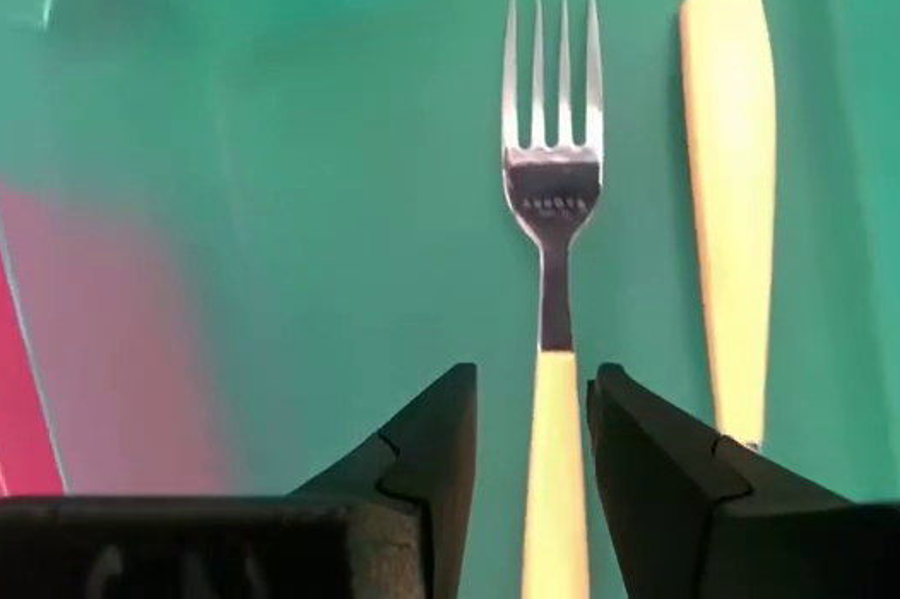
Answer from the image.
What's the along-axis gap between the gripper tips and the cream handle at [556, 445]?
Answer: About 0.021 meters
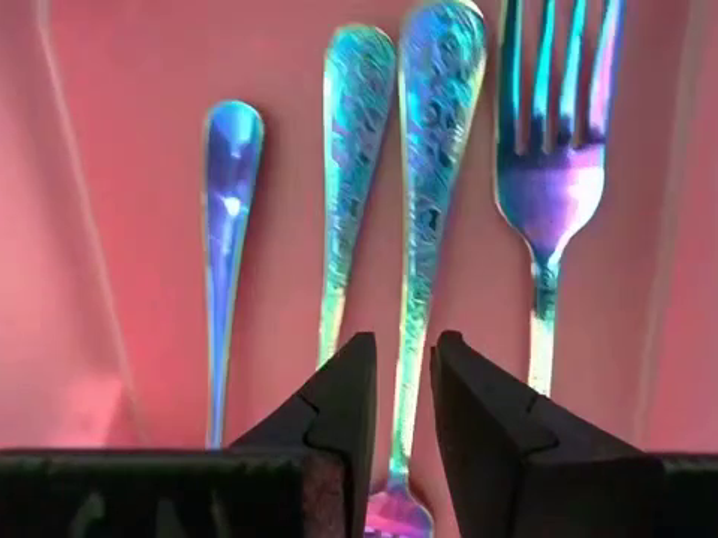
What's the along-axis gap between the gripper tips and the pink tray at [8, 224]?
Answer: About 0.043 meters
